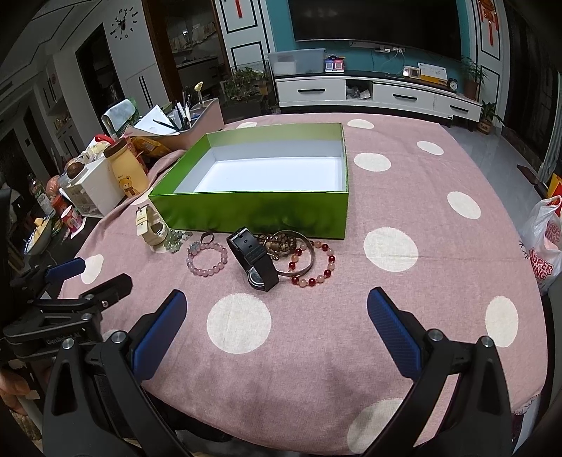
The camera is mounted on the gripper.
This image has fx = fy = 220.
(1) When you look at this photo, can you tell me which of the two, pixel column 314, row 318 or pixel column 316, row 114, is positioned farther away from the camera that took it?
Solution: pixel column 316, row 114
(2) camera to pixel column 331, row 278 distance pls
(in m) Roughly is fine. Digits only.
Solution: 0.23
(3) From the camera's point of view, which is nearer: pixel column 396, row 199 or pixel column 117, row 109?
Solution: pixel column 396, row 199
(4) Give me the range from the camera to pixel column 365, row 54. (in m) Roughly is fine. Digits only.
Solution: 1.42
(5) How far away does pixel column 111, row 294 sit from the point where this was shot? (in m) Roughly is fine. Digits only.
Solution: 0.12
